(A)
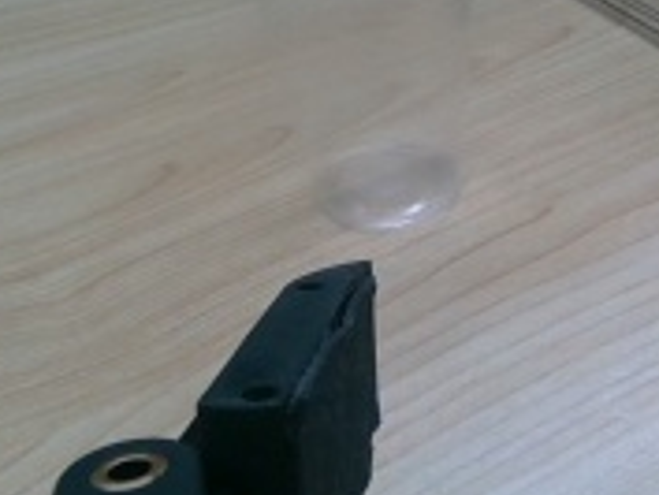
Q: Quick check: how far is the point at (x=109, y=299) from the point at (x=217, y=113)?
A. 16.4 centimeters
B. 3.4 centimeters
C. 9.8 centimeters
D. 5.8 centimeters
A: C
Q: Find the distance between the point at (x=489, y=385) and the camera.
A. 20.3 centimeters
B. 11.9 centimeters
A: A
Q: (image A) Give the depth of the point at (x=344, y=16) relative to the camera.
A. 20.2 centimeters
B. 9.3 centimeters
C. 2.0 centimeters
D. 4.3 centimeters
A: A
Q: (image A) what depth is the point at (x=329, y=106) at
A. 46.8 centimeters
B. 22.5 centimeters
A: B
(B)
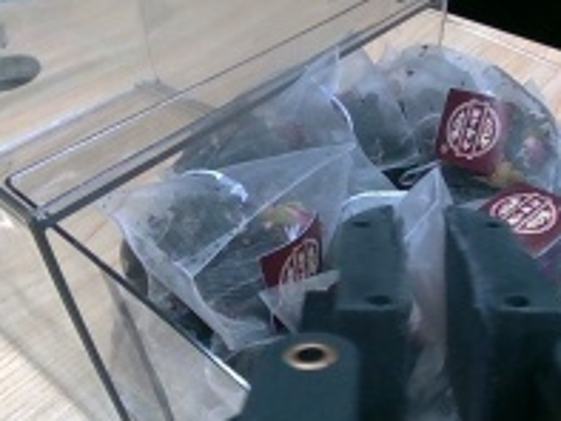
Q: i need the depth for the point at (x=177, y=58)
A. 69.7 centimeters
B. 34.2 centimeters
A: B
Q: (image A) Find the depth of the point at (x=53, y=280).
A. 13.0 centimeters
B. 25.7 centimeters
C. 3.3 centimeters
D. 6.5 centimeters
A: B
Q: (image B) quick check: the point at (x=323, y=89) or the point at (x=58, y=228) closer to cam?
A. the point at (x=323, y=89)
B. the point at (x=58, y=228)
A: B
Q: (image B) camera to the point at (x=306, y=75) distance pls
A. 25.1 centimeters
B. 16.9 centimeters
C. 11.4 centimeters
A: B
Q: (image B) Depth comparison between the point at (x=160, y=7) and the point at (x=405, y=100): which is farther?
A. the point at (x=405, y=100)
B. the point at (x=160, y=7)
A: B
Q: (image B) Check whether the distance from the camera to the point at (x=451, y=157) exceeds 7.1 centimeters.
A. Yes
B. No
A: A
